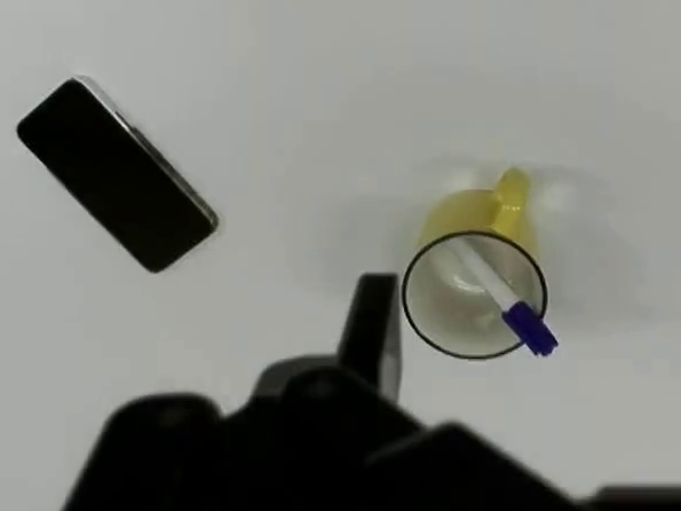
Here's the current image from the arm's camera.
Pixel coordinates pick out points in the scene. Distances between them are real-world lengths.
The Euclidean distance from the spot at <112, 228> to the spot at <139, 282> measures 5.1 centimeters.
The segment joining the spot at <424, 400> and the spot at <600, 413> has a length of 14.7 centimeters.
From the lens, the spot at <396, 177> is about 62.1 centimeters away.
